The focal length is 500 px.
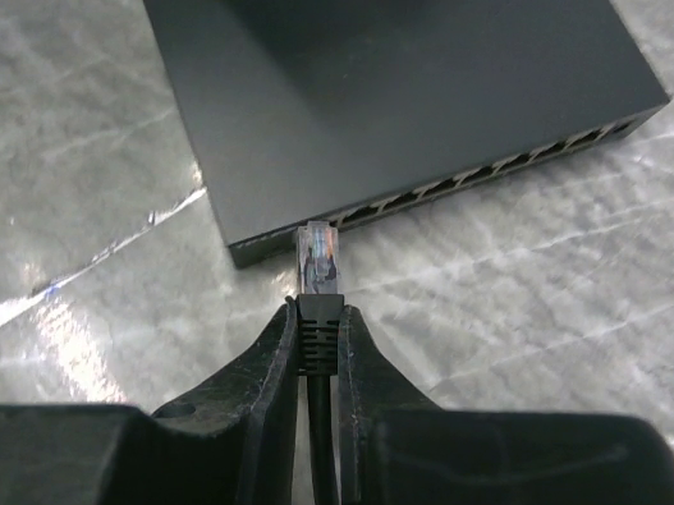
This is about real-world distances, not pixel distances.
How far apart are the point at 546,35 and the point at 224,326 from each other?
0.487 ft

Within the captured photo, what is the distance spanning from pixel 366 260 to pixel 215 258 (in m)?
0.051

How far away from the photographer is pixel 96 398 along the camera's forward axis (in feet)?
0.497

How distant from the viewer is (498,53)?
171mm

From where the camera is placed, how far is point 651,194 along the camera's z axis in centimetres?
19.0

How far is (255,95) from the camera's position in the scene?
0.515 feet

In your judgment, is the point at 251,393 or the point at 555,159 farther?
the point at 555,159

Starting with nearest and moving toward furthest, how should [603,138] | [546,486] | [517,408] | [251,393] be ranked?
[546,486]
[251,393]
[517,408]
[603,138]

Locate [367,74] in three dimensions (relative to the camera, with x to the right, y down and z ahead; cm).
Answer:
(1.0, -5.7, 16.3)

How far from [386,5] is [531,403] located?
14.1cm

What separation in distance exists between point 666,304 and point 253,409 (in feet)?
0.542

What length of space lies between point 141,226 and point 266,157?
51 mm

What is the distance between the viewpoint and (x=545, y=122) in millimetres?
164

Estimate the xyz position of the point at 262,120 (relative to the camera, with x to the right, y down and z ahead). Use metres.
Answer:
(-0.023, -0.040, 0.155)

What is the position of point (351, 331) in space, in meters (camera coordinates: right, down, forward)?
(0.003, 0.019, 0.119)

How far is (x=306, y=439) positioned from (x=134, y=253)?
8.1cm

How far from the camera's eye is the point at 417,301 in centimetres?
16.9

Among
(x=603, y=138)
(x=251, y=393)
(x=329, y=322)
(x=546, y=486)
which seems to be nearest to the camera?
(x=546, y=486)

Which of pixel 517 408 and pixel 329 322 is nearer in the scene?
pixel 329 322

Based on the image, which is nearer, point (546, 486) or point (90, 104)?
point (546, 486)

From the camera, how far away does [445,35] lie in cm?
17.1

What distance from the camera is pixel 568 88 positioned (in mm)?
169

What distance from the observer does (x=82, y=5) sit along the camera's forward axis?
191 millimetres
